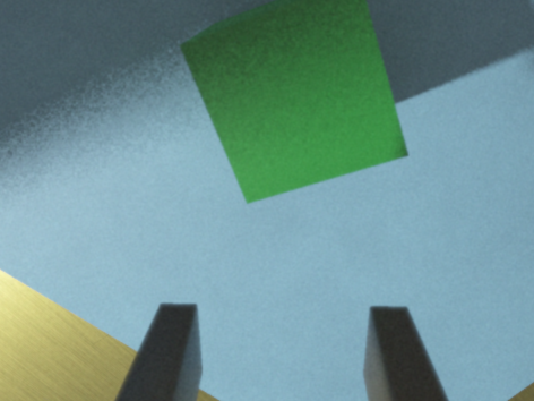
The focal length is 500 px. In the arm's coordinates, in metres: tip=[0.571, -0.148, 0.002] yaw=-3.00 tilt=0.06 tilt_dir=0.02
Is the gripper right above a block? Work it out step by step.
Block: at (298, 90)
Where the gripper would land: (299, 162)
Offset right in the picture ≈ 0.001 m
Offset up in the picture ≈ 0.040 m
Picture right, in the arm's axes = (cos(yaw), sin(yaw)) = (cos(-3.00), sin(-3.00)) = (-0.990, -0.141)
Picture up, in the arm's axes = (-sin(yaw), cos(yaw)) = (0.141, -0.990)
Move = offset right · picture right + offset up · picture up = 0.001 · (-0.990, -0.141) + 0.040 · (0.141, -0.990) = (0.005, -0.040) m
Target = tip + move = (0.571, -0.148) + (0.005, -0.040) = (0.576, -0.188) m
Length of the move = √(0.005² + (-0.040)²) = 0.040 m
Lined up (within 0.02 m)? 0.040 ≥ 0.02, so no
